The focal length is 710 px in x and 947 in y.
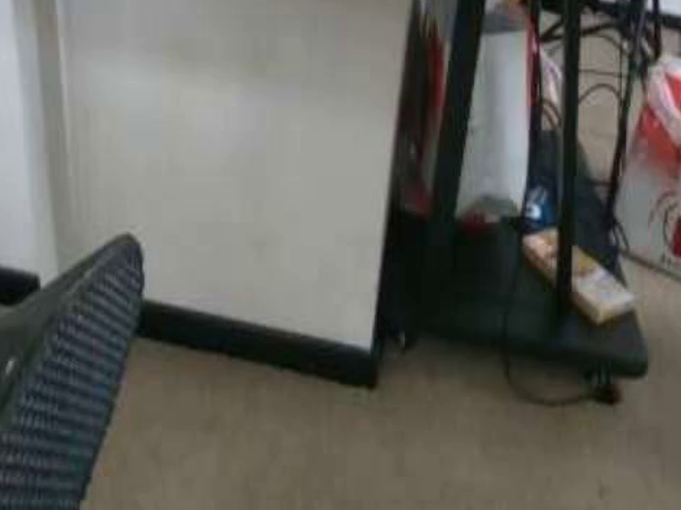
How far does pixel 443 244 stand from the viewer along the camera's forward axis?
1068 millimetres

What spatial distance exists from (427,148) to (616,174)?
1.558 ft

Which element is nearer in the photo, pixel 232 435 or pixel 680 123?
pixel 232 435

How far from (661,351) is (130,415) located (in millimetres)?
848

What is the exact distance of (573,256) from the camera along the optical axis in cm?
115.8

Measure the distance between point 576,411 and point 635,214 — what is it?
0.440 m

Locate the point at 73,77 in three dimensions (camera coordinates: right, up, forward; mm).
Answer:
(-348, 175, 927)

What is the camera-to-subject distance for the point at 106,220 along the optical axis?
1002 millimetres

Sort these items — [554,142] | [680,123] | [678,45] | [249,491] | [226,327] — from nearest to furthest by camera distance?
[249,491] → [226,327] → [680,123] → [554,142] → [678,45]

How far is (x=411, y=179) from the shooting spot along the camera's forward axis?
123.4 cm

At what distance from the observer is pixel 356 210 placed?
94.2cm

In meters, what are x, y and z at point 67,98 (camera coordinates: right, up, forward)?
(-0.360, 0.155, 0.939)

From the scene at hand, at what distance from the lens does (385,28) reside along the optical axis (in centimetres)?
84.3

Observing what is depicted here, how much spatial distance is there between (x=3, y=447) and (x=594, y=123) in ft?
6.098

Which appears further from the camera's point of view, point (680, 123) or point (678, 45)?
point (678, 45)

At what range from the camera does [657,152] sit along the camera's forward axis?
4.258ft

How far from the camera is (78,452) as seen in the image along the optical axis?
0.316ft

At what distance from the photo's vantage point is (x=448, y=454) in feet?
3.182

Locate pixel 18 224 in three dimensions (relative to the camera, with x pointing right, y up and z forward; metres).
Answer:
(-0.461, 0.034, 1.033)

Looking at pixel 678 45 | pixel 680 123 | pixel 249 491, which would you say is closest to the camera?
pixel 249 491

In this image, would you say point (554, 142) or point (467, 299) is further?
point (554, 142)

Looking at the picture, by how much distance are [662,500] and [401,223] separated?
513mm

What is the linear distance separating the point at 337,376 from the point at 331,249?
155 mm
